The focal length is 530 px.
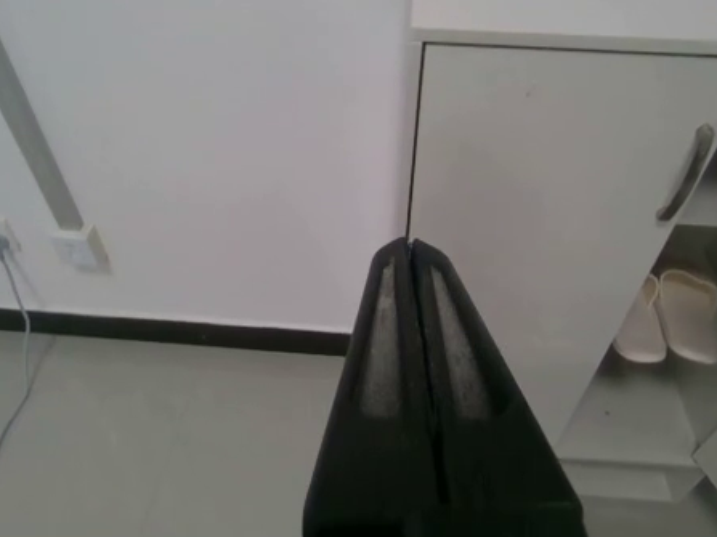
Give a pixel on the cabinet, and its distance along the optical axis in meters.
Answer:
(578, 177), 0.496 meters

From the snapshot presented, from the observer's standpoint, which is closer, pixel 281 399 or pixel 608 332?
pixel 608 332

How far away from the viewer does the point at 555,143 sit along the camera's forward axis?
47.4 cm

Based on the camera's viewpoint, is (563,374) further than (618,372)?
No

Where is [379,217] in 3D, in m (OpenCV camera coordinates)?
(0.037, -0.090, 0.930)

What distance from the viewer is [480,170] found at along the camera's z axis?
1.636 ft

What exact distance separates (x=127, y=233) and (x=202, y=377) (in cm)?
35.0

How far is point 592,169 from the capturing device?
1.605 ft

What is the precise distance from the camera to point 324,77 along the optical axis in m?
0.771

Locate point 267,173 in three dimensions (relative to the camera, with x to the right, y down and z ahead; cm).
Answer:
(-15.3, -15.8, 89.0)

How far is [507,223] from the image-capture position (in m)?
0.539

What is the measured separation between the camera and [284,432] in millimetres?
1066

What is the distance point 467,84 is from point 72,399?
1.064 m

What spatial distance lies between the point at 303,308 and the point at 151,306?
0.338 metres

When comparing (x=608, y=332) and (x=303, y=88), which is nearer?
(x=608, y=332)

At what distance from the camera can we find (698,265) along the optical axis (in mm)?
850

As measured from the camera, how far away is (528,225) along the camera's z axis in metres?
0.538

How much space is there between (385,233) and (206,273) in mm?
384
